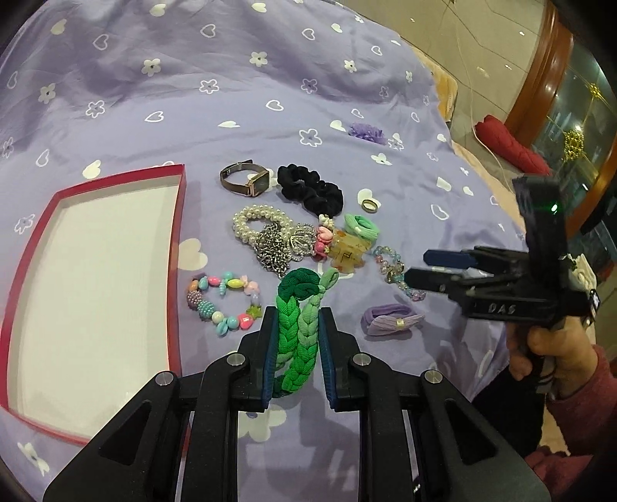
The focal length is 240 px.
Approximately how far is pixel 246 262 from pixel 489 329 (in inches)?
11.87

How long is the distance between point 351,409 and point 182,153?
35.5 cm

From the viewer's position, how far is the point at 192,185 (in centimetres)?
26.5

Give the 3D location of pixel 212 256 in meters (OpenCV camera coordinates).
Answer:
(-0.078, 0.003, 0.210)

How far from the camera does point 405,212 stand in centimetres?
32.0

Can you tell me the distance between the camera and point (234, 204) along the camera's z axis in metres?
0.260

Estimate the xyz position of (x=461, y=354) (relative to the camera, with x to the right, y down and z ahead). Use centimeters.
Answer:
(16.7, 10.3, 18.4)

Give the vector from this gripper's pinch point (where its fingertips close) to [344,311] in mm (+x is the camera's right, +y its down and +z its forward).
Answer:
(41, 15, 68)

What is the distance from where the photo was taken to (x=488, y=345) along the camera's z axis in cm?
20.8

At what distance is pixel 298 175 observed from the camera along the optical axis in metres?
0.283

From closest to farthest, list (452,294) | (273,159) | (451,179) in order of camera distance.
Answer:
1. (452,294)
2. (273,159)
3. (451,179)

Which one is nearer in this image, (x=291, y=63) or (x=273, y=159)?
(x=273, y=159)

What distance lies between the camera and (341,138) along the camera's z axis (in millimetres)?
400

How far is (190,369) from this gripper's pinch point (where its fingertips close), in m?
0.090

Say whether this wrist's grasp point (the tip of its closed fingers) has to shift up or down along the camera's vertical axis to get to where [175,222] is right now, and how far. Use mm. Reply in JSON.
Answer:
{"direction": "up", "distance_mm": 63}

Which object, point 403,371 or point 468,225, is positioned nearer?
point 403,371

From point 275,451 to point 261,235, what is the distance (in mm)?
183

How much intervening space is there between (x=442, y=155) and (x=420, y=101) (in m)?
0.210

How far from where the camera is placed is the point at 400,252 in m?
0.261

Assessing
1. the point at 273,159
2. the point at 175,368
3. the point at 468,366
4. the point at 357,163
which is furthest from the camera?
the point at 357,163

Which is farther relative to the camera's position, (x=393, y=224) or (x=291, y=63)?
(x=291, y=63)

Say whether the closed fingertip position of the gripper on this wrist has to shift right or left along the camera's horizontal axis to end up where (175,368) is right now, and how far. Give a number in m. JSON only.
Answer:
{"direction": "left", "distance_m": 0.077}

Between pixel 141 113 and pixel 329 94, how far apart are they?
1.457ft

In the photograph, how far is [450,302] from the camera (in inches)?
8.57

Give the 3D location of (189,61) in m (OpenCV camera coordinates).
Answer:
(-0.226, -0.403, 0.339)

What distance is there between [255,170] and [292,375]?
0.267 metres

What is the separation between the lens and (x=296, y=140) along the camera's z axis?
36.7cm
